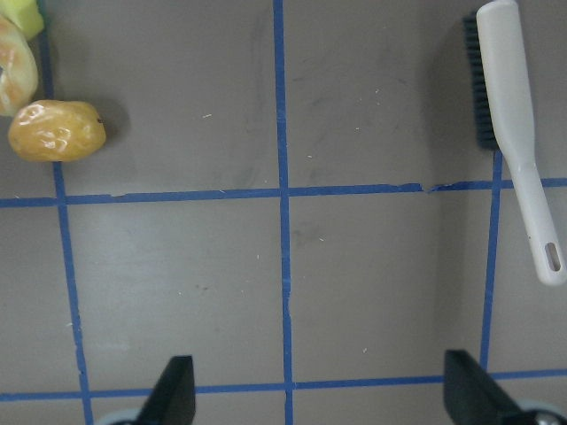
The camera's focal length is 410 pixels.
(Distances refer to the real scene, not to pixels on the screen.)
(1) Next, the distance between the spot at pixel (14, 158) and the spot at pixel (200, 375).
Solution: 0.324 m
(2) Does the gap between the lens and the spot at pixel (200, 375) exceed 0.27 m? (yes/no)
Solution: Yes
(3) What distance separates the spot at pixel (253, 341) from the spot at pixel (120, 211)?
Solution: 0.214 m
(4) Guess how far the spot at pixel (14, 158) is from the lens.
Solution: 0.443 m
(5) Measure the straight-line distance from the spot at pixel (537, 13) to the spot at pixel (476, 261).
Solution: 0.274 m
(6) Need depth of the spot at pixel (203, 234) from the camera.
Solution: 0.461 m
